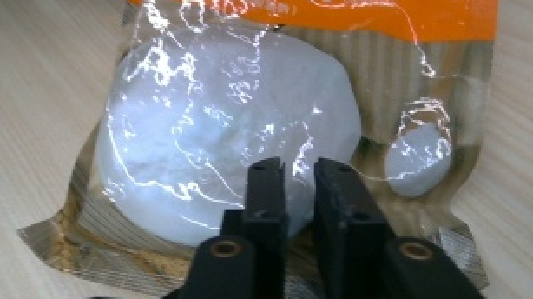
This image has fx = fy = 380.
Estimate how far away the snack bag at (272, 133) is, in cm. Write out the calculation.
Physical size ≈ 13.0 cm
Edge pixels: (98, 125), (479, 144)
Apparent size = √((479 − 98)² + (144 − 125)²) = 381 px
Distance = focal length × physical size ÷ apparent size = 380 × 13.0 ÷ 381 = 13.0 cm
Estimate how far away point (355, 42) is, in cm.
14.1
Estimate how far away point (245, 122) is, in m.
0.128
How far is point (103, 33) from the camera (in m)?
0.188
